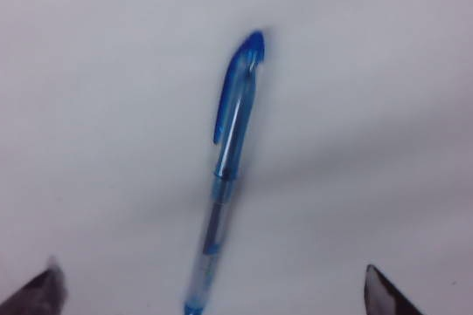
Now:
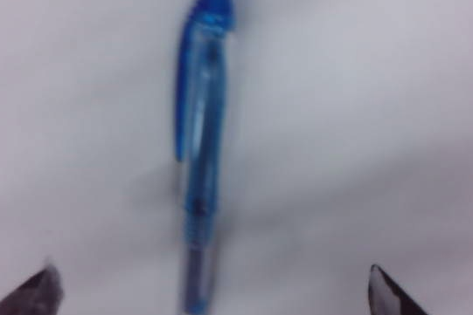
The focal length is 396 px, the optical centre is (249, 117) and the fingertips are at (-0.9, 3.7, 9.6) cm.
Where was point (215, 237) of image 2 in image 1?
[234, 193]
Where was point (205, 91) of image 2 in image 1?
[240, 97]
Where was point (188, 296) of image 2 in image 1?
[206, 241]
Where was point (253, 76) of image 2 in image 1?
[273, 91]
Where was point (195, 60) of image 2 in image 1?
[236, 77]
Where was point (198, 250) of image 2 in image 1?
[219, 204]
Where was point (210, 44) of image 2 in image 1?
[247, 68]
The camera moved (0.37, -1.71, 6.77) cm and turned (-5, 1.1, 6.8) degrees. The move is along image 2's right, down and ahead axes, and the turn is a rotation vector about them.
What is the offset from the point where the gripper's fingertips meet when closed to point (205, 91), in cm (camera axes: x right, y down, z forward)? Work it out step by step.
Match in image 1: (240, 97)
Lens distortion: small
Corrected for the turn = (240, 97) rotated by (5, -1.1, -6.8) degrees = (228, 64)
Parallax in y = 64 - 91 = -27 px
Pixels from centre = 64 - 117 = -53 px
Depth = (focal length × move down - pixels from centre × move ahead) / parallax = (396 × (-1.71) - (-53) × 6.77) / (-27) = (-677.16 - (-358.81)) / (-27) = -318.35 / (-27) = 11.8 cm
Right of the camera = (x - centre x) × depth / focal length = (205 - 249) × 11.8 / 396 = -1.3 cm
Down from the camera = (y - centre y) × depth / focal length = (91 - 117) × 11.8 / 396 = -0.8 cm
From the fingertips = (right, down, depth) - fingertips = (-1.3, -0.8, 11.8) - (-0.9, 3.7, 9.6) = (-0.4, -4.5, 2.2) cm
If I closed now, would that point be between the fingertips? no
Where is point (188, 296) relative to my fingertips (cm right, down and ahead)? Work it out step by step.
Match in image 1: (206, 241)
Lens distortion: small
Corrected for the turn = (206, 241) rotated by (5, -1.1, -6.8) degrees = (212, 209)
Parallax in y = 209 - 296 = -87 px
Pixels from centre = 209 - 117 = 92 px
Depth = (focal length × move down - pixels from centre × move ahead) / parallax = (396 × (-1.71) - 92 × 6.77) / (-87) = (-677.16 - 622.84) / (-87) = -1300 / (-87) = 14.9 cm
Right of the camera = (x - centre x) × depth / focal length = (188 - 249) × 14.9 / 396 = -2.3 cm
Down from the camera = (y - centre y) × depth / focal length = (296 - 117) × 14.9 / 396 = 6.7 cm
From the fingertips = (right, down, depth) - fingertips = (-2.3, 6.7, 14.9) - (-0.9, 3.7, 9.6) = (-1.4, 3.0, 5.3) cm
If I closed now, would that point be between the fingertips? no
